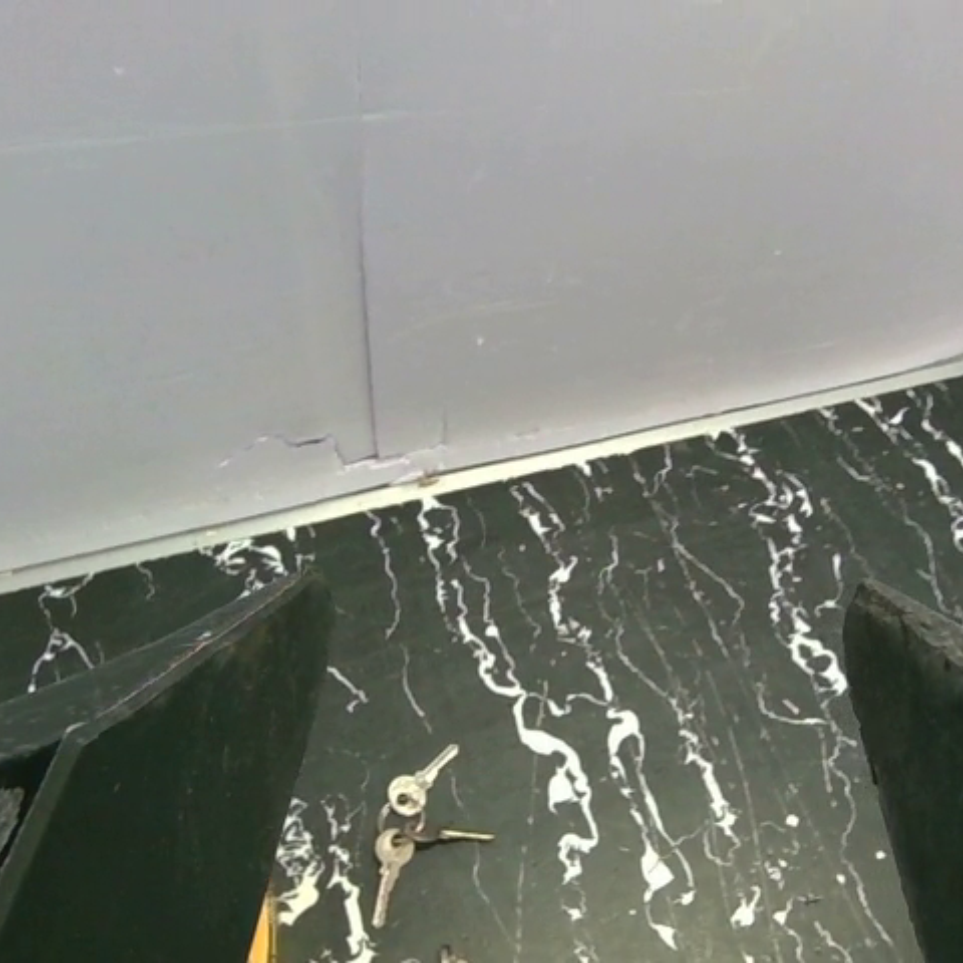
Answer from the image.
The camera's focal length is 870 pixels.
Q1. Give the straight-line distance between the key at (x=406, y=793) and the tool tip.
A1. It measures 33.0 cm.

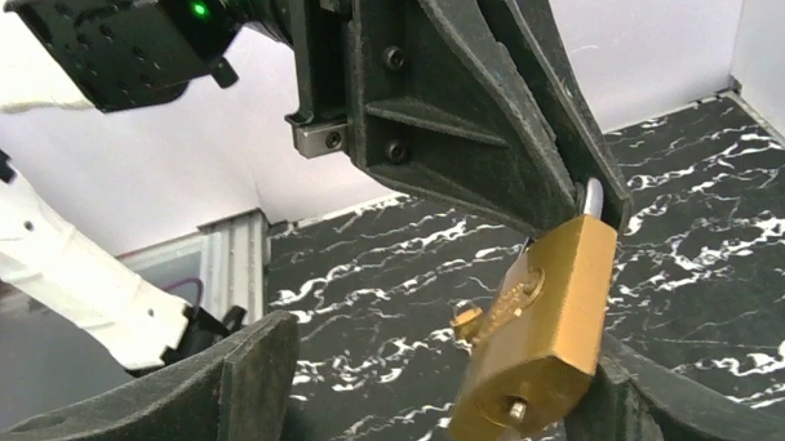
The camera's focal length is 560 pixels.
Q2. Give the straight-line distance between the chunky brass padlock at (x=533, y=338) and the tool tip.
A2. It measures 4.9 cm.

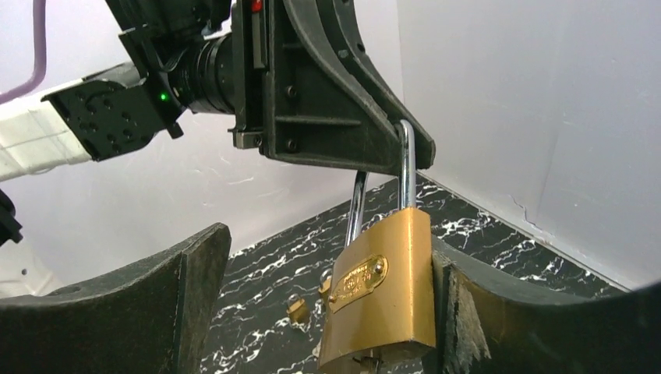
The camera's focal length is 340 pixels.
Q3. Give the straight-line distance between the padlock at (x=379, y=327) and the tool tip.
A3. It measures 5.9 cm.

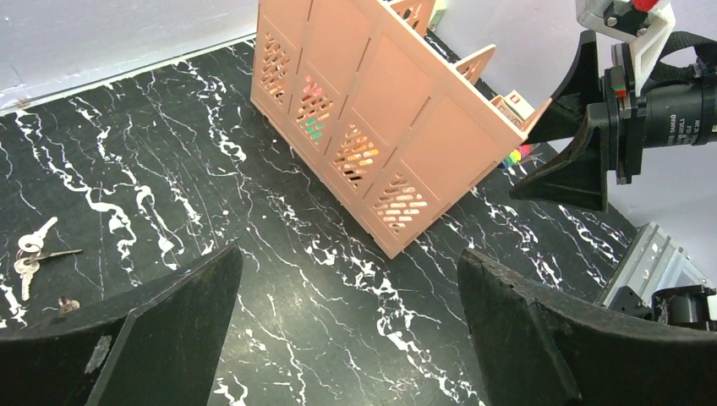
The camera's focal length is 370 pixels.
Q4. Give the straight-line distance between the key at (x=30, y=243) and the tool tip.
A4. It measures 41.7 cm.

